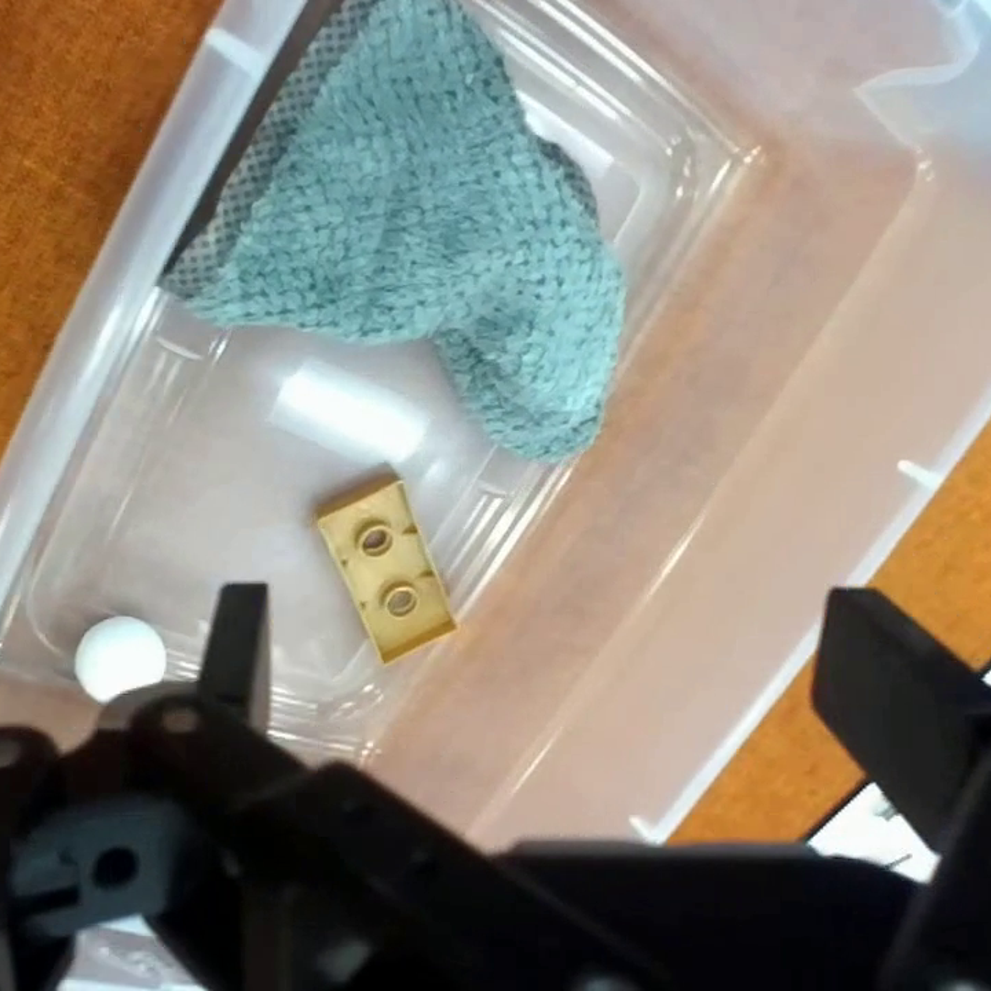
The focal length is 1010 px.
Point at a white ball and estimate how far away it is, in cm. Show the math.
Location: (121, 658)
Endpoints: (74, 673), (161, 639)
Size in the image = √((161 - 74)² + (673 - 639)²) = 93 px
Real size ≈ 3.8 cm
Distance = focal length × real size / size in the image = 1010 × 3.8 / 93 = 41.3 cm
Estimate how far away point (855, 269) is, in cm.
37.2
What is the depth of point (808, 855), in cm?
9.7
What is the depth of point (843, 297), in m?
0.373
